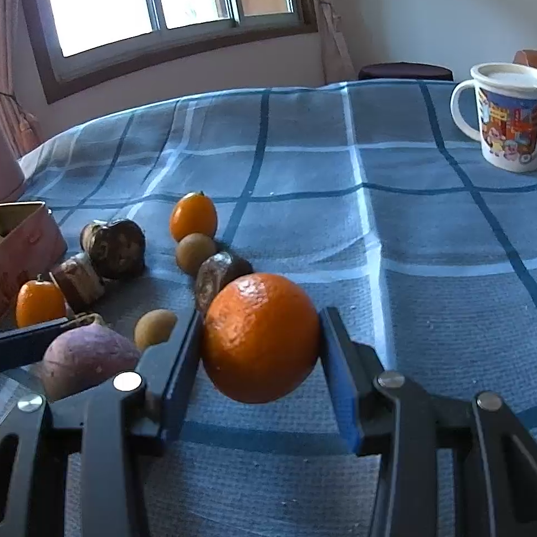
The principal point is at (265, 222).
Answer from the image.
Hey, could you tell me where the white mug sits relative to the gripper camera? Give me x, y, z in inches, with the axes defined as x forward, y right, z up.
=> (8.7, 9.1, 4.7)
